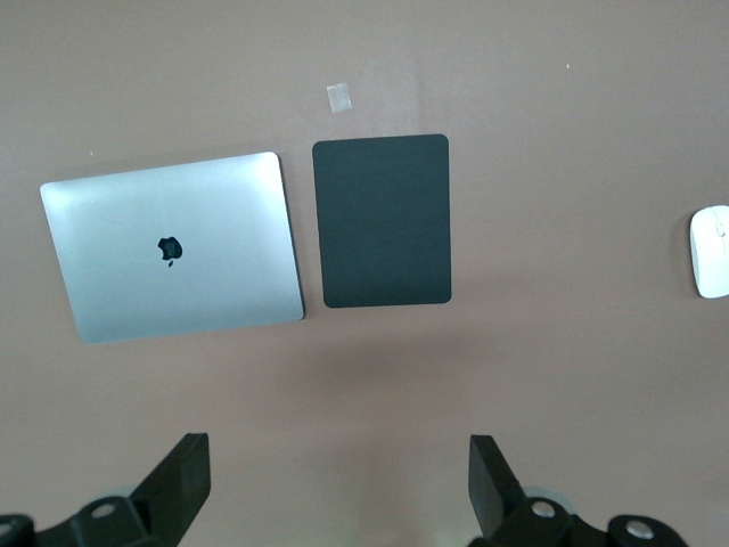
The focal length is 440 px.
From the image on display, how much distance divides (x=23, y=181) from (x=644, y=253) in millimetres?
779

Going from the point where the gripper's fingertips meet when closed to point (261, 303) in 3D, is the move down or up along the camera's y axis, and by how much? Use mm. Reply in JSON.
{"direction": "up", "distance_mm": 30}

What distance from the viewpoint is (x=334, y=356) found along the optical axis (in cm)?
58.2

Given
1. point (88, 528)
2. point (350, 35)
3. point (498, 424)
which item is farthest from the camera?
point (498, 424)

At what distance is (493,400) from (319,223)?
326mm

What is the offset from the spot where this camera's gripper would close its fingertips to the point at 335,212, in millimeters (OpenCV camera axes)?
(-30, -143, 378)

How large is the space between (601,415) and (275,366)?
0.442m

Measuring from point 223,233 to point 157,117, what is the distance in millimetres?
158

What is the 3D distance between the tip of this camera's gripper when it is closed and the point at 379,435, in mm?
466

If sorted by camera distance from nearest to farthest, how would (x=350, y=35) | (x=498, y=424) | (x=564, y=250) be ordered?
(x=350, y=35) < (x=564, y=250) < (x=498, y=424)

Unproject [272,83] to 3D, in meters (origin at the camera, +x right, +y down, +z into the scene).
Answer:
(-0.112, -0.228, 0.516)

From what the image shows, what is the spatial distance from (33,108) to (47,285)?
0.722 ft

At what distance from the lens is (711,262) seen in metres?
0.525

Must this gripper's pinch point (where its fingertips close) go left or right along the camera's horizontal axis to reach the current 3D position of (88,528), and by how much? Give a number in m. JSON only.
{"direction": "left", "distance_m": 0.053}

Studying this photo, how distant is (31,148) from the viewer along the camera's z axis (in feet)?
1.774

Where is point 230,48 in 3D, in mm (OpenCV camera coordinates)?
(-160, -267, 509)

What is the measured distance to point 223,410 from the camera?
1.982 feet

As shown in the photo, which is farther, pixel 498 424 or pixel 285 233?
pixel 498 424

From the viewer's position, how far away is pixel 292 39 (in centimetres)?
50.5

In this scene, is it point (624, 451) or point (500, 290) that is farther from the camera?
point (624, 451)

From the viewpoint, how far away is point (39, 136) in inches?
21.14

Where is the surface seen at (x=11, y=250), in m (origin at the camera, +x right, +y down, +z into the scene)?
(-0.462, -0.037, 0.568)

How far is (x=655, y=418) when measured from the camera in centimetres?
58.4

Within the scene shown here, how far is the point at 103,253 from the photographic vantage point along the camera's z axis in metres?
0.552

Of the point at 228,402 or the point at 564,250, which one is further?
the point at 228,402

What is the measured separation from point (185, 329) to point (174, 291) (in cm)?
5.3

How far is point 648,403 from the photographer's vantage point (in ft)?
1.905
